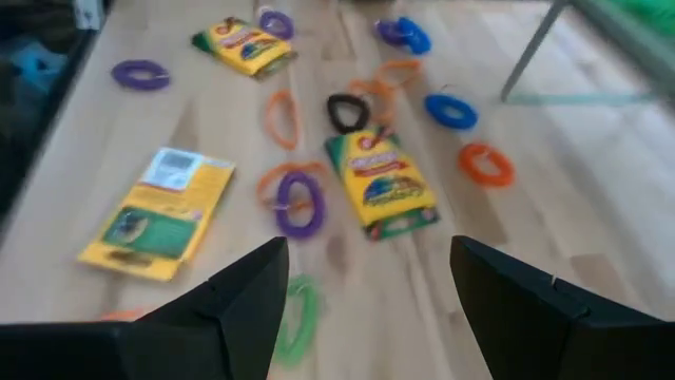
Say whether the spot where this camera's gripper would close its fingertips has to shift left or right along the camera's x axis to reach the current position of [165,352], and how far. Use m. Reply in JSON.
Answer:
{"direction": "left", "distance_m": 0.033}

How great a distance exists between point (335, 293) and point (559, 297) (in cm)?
20.8

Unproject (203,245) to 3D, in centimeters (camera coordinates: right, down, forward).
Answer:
(-11.3, 4.5, 27.1)

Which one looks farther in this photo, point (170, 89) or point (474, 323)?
point (170, 89)

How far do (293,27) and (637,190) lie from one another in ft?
1.498

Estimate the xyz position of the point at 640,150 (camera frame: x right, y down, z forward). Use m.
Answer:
(0.343, -0.044, 0.387)

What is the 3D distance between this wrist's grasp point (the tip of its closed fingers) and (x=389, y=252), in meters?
0.179

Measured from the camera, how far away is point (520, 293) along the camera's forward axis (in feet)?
0.232

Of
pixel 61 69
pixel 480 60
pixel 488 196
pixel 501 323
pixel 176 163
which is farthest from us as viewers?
pixel 480 60

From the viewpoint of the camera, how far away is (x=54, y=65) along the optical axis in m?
0.372

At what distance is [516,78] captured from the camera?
392 millimetres

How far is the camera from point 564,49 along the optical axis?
1.659ft

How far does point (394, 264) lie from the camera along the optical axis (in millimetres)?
278

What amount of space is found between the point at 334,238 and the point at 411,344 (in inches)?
3.95

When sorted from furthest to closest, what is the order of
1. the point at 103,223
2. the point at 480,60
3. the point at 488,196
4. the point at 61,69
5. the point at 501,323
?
1. the point at 480,60
2. the point at 61,69
3. the point at 488,196
4. the point at 103,223
5. the point at 501,323

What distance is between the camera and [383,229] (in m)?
0.295

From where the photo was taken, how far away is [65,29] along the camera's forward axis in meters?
0.420

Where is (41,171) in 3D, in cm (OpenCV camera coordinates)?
(-26.7, -1.5, 29.6)

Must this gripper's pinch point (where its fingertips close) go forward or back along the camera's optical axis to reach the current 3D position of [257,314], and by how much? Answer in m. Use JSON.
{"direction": "back", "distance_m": 0.034}

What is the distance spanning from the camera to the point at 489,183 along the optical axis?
1.097 feet

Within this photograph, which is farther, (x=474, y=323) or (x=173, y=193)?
(x=173, y=193)

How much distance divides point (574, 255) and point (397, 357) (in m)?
0.187

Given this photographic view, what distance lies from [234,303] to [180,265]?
21.6 cm

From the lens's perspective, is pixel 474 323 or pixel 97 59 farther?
pixel 97 59

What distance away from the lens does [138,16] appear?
1.480 ft

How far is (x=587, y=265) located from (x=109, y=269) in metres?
0.392

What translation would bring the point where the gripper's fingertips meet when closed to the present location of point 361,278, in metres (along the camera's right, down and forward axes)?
(0.003, 0.052, 0.159)
